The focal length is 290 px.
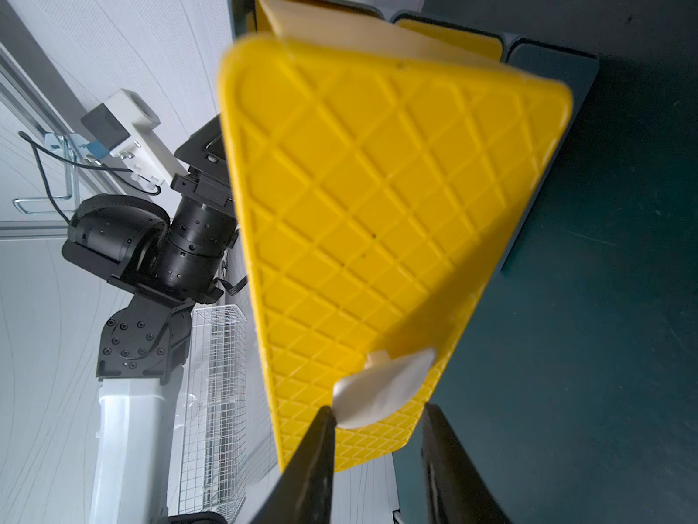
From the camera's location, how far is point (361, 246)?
0.06 m

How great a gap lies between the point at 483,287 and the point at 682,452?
0.592 feet

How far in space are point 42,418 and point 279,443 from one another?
0.88 m

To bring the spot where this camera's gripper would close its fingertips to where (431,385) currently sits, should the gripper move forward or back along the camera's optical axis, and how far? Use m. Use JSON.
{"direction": "forward", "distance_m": 0.040}

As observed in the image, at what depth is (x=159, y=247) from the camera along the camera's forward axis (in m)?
0.32

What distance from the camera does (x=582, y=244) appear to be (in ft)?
0.66

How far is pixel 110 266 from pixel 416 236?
1.133 ft

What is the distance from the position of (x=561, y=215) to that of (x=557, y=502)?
218mm

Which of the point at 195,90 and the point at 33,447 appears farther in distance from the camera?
the point at 33,447

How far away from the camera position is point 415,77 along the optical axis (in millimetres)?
45

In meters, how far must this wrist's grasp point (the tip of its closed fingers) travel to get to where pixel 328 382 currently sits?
0.02

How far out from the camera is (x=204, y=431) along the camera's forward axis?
2.237 ft

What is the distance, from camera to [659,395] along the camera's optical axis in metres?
0.16

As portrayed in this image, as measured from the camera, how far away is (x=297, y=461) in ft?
0.23

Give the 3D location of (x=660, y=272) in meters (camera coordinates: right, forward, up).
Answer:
(0.180, 0.157, -0.006)

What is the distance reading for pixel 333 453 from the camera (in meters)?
0.09

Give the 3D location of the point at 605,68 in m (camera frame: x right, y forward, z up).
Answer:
(0.170, 0.181, 0.120)

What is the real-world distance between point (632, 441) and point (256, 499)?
744 mm

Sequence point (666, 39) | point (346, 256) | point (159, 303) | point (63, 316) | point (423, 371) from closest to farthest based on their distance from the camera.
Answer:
point (346, 256) < point (423, 371) < point (666, 39) < point (159, 303) < point (63, 316)

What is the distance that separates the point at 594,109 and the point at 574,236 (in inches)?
3.22

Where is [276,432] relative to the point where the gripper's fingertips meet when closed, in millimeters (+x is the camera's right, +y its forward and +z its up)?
(-36, 25, -14)

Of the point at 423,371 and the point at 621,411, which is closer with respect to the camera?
the point at 423,371

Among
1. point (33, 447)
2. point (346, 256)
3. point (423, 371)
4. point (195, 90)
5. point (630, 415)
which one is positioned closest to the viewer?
point (346, 256)

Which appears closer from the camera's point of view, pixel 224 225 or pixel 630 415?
pixel 630 415

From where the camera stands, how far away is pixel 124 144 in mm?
288

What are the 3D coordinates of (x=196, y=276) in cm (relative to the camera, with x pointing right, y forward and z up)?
(-15.9, 32.3, -1.4)

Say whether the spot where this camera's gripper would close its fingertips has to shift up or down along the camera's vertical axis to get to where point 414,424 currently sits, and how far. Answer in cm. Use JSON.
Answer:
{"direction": "down", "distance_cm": 3.6}
